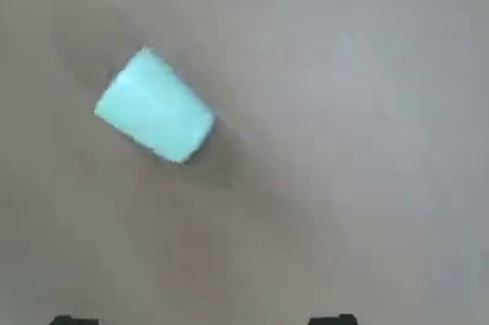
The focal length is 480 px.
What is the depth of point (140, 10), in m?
0.44
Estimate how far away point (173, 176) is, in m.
0.46
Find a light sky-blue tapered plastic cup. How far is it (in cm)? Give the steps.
Pixel: (147, 102)
Opposite edges: (116, 77), (204, 140)
Apparent size = √((204 − 116)² + (140 − 77)²) = 108 px
Actual size ≈ 8.7 cm
Depth = focal length × actual size ÷ apparent size = 480 × 8.7 ÷ 108 = 38.7 cm
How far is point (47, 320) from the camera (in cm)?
50.2
